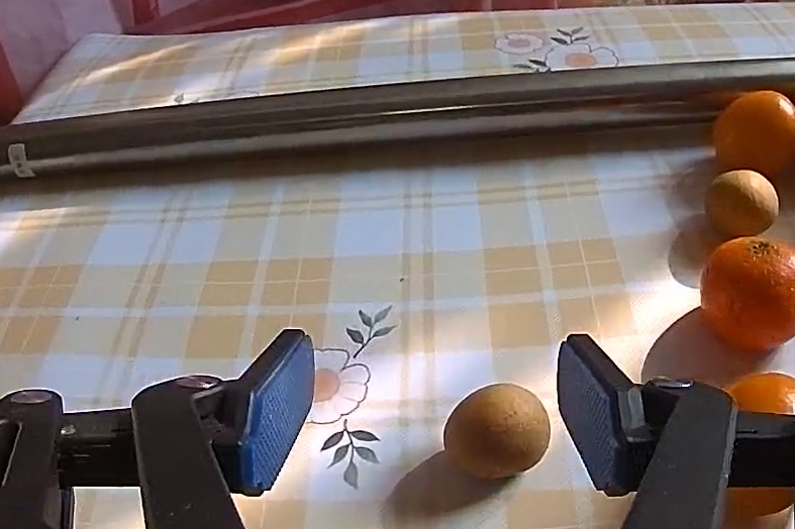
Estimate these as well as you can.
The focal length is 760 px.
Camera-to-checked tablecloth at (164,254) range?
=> 29.4 cm.
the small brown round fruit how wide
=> 3.0 cm.
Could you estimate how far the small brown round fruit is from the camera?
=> 19.8 cm.
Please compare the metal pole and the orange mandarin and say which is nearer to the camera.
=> The orange mandarin.
